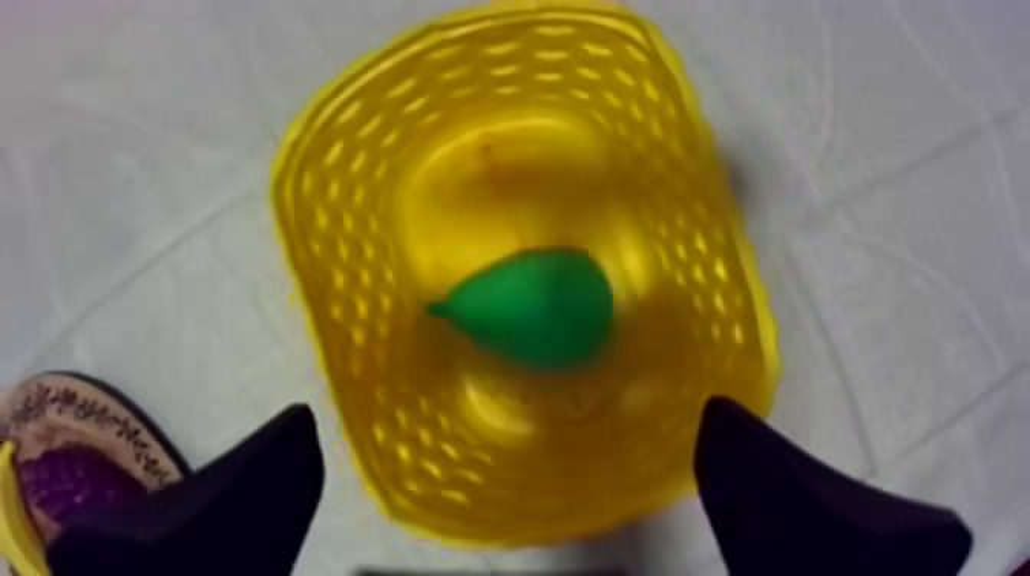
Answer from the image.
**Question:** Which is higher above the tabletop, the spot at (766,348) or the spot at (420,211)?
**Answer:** spot at (766,348)

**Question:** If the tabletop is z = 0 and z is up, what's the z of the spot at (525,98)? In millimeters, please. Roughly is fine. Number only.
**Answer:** 18

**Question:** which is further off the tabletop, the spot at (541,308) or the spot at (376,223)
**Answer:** spot at (541,308)

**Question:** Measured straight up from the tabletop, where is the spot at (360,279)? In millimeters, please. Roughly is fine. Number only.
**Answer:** 52

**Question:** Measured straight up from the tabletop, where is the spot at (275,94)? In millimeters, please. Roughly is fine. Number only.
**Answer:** 0

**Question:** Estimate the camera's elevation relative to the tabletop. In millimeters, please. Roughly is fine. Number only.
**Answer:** 321

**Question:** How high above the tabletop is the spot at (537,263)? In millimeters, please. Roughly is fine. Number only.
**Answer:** 50

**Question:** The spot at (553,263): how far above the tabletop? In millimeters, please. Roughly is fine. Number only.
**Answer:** 47

